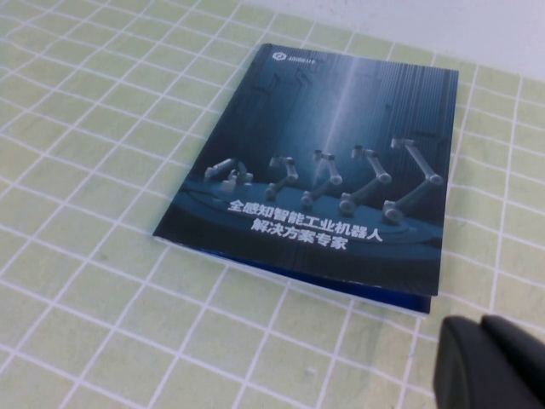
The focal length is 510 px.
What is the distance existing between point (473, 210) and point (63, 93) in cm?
39.1

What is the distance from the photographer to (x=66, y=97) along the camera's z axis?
494 millimetres

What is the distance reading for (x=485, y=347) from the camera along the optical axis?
9.8cm

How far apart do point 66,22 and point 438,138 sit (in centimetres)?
41.4

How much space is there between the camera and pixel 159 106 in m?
0.497

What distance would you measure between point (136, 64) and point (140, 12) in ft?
0.318

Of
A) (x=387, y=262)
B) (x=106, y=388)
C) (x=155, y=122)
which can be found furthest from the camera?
(x=155, y=122)

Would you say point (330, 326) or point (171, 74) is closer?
point (330, 326)

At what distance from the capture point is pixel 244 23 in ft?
1.975

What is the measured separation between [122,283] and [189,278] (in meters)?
0.048

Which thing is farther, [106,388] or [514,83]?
[514,83]

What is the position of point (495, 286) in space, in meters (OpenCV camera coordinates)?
(0.170, 0.054, 0.396)

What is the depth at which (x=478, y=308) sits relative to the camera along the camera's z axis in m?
0.383

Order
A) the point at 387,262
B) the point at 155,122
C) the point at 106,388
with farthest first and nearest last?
the point at 155,122, the point at 387,262, the point at 106,388

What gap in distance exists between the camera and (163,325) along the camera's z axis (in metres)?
0.354

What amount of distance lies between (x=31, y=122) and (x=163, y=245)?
0.185 m

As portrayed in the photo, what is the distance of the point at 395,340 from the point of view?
360 millimetres

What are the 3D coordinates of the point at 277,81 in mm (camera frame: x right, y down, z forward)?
(6, -138, 529)

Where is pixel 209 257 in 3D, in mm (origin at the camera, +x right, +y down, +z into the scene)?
(-47, 32, 391)

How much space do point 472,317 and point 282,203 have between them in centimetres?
16.7

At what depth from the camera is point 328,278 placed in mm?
382

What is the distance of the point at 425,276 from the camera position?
38.5 cm

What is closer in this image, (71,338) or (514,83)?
(71,338)
